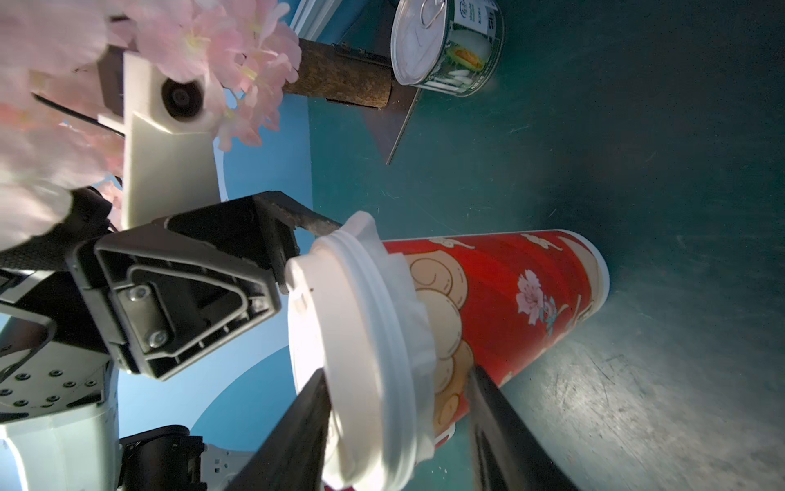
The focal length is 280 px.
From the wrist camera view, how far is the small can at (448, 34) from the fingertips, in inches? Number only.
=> 8.6
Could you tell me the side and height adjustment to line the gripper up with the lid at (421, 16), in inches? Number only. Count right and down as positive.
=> +0.8, -5.4
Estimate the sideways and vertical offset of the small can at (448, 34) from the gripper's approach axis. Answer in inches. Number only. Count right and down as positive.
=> +1.5, -4.7
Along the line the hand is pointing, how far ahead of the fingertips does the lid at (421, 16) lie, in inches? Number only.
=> 8.2
